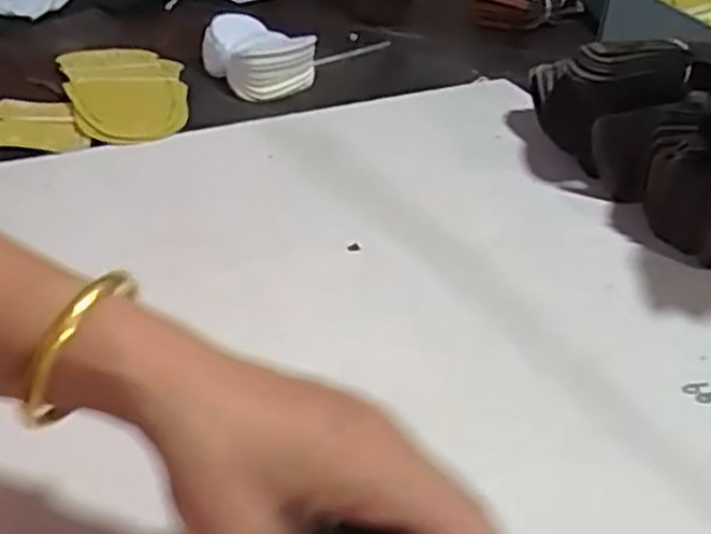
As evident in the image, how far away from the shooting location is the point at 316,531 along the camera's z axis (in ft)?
0.87

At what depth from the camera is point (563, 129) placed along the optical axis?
65.9 centimetres

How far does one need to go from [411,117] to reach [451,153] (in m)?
0.07

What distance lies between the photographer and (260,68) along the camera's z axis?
0.71m

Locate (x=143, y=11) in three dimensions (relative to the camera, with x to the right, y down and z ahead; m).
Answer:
(-0.248, -0.299, 0.906)

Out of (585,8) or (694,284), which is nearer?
(694,284)

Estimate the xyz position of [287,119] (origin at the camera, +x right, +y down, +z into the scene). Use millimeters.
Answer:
(-60, -131, 695)

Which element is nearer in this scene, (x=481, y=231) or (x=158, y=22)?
(x=481, y=231)

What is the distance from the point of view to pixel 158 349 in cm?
28.0

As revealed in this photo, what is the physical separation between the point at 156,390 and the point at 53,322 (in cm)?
4.9

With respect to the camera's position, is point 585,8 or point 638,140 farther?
point 585,8

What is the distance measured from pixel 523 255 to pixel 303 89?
12.05 inches

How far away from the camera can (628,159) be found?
613mm

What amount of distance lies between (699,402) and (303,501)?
0.30 metres

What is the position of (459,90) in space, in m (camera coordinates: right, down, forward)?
(0.103, -0.175, 0.770)

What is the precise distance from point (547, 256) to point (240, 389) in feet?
1.11

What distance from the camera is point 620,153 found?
0.61 meters

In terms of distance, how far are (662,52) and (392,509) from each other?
47.7cm

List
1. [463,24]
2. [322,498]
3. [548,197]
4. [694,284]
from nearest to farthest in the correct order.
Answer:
[322,498]
[694,284]
[548,197]
[463,24]

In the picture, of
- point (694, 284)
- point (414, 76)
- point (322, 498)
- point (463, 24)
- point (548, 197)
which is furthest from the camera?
point (463, 24)

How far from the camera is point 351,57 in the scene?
833 millimetres

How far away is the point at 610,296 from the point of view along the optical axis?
0.53 metres

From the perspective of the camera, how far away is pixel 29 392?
28.9 centimetres
